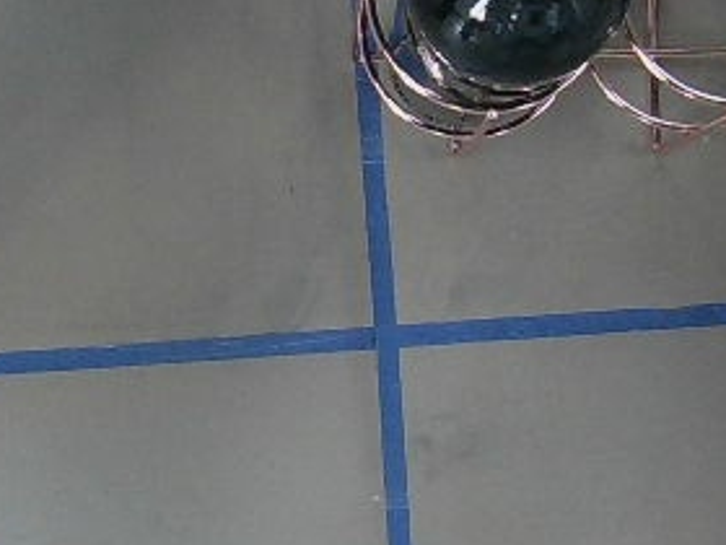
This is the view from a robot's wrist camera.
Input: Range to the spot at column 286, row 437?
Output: ~52.1cm.
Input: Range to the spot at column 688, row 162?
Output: ~53.2cm.
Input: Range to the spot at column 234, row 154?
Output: ~52.7cm.
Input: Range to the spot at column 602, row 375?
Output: ~52.7cm.
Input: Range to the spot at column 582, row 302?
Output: ~52.8cm.
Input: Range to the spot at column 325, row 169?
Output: ~52.7cm.
